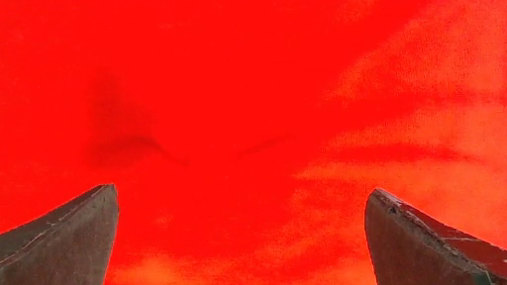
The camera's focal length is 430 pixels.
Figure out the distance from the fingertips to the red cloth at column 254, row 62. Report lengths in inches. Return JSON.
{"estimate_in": 3.1}
